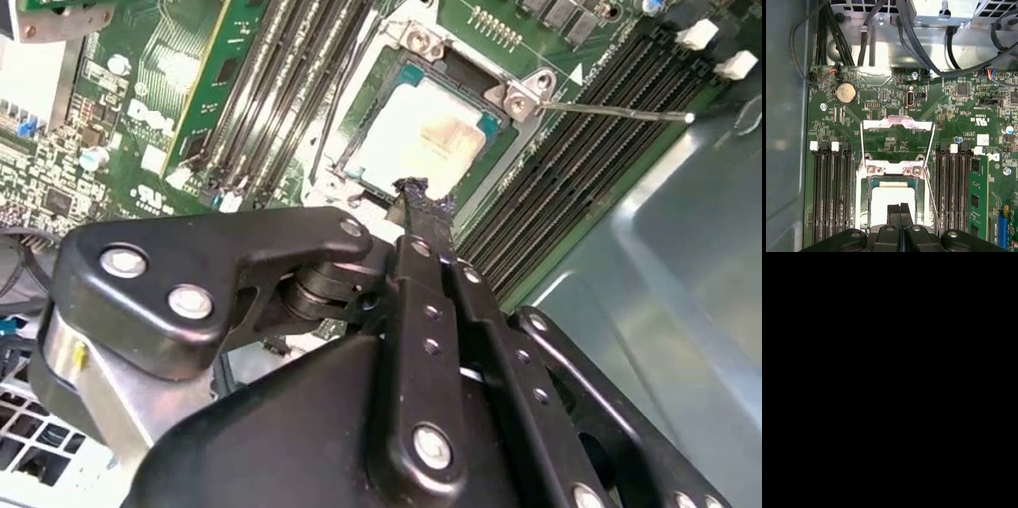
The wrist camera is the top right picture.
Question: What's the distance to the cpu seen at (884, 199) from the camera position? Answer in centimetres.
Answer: About 20.5 cm from the camera.

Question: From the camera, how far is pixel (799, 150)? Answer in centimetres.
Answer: Roughly 20.1 cm from the viewpoint.

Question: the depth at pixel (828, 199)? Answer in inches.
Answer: Its depth is about 8.2 in.

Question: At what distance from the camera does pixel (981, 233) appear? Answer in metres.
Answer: Looks like 0.191 m.

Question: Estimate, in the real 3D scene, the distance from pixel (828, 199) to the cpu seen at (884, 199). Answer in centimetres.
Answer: Somewhere around 5.6 cm.

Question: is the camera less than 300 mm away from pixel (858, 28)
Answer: yes

